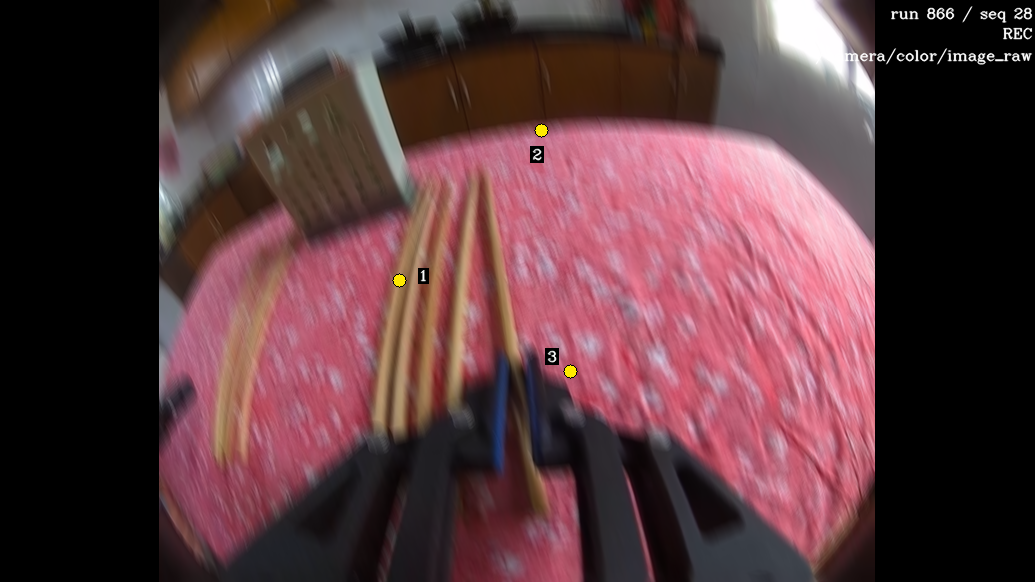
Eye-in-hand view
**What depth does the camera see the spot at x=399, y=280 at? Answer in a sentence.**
The camera is 17.1 centimeters from the spot at x=399, y=280.

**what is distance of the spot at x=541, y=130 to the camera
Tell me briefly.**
Roughly 31.6 centimeters from the viewpoint.

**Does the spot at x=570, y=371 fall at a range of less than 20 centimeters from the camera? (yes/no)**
yes

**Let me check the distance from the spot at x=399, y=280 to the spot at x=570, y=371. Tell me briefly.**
Roughly 12.1 centimeters in a straight line.

